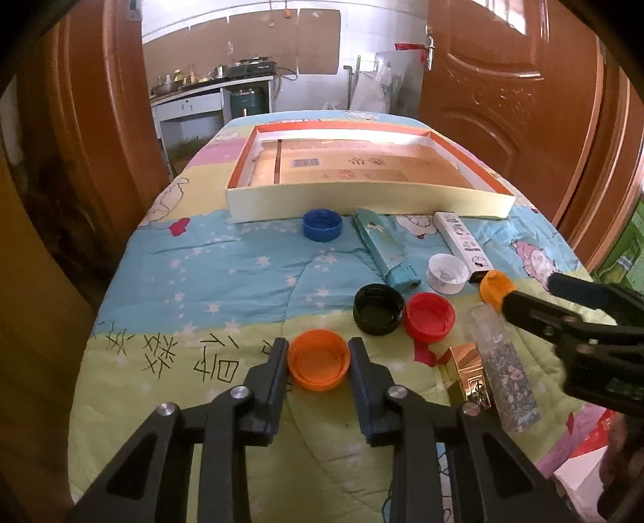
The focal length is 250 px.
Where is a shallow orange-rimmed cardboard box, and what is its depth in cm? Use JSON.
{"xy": [294, 167], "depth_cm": 26.7}
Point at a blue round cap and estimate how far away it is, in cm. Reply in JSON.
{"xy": [320, 224], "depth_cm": 19.1}
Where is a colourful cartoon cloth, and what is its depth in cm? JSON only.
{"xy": [202, 293], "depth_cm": 14.9}
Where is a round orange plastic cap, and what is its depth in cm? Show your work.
Position in the image: (318, 356)
Edges: (318, 329), (318, 391)
Size in the image = 391 − 329 = 62 px
Real size ≈ 2.9 cm
Depth = focal length × real size ÷ size in the image = 250 × 2.9 ÷ 62 = 11.7 cm
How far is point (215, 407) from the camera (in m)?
0.065
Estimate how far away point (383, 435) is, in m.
0.062
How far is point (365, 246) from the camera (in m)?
0.182
